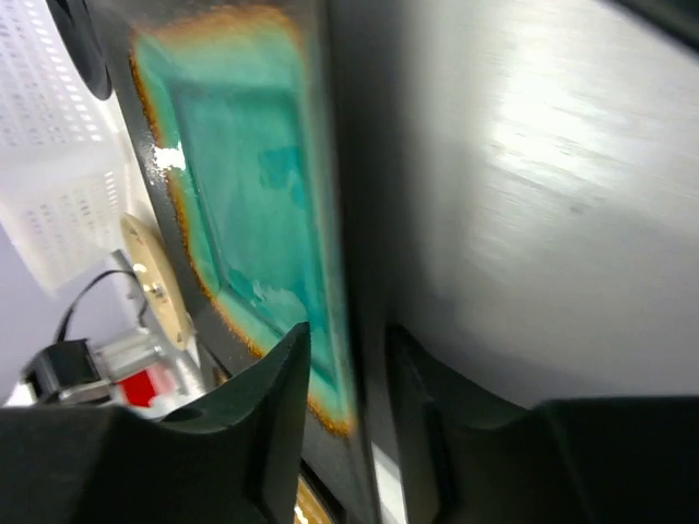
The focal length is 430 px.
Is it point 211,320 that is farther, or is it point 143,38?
point 211,320

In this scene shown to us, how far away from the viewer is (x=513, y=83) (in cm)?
8.6

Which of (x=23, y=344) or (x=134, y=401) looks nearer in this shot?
(x=23, y=344)

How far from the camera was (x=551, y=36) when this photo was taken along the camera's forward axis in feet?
0.254

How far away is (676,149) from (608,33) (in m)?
0.022

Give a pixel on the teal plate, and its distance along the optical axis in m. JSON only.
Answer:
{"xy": [251, 186], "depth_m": 0.172}

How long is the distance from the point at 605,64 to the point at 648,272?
0.038m

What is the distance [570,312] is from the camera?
95 mm

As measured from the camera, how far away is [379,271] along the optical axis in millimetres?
140

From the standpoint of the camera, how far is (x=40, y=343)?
85.4 cm

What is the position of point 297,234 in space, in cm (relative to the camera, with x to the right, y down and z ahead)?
(-2.1, -1.1, 15.6)

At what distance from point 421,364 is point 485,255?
0.103 ft

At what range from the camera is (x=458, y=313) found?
123 mm

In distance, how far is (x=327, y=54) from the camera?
0.369 feet

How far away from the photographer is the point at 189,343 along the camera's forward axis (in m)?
0.477

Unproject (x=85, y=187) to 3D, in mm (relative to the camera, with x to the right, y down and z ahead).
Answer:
(-232, -67, 367)

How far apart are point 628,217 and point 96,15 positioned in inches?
10.41

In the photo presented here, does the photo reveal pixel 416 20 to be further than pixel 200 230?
No
